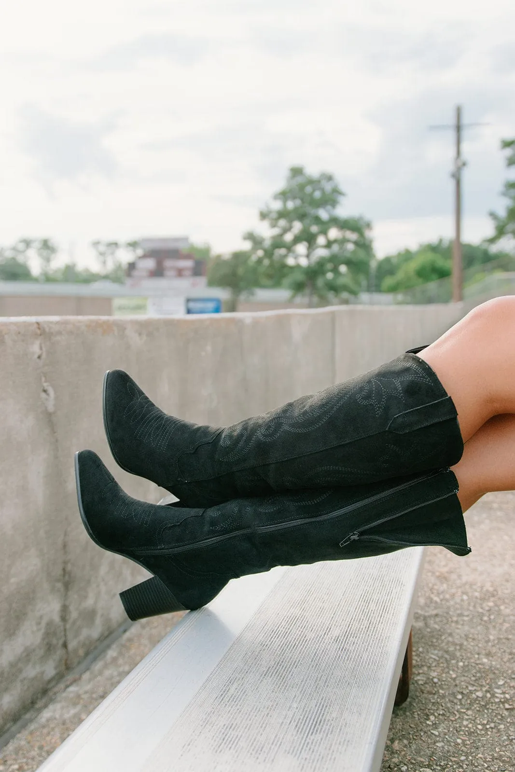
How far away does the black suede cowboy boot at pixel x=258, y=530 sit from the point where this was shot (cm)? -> 106.3 cm.
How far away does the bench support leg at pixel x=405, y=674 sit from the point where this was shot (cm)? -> 121.6 cm.
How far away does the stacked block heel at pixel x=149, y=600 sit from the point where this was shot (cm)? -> 113.0 cm.
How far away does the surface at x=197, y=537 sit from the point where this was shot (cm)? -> 108.7 cm.
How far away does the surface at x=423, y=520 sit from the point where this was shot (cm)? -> 103.9 cm.
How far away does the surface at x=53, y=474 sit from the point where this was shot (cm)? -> 123.7 cm.
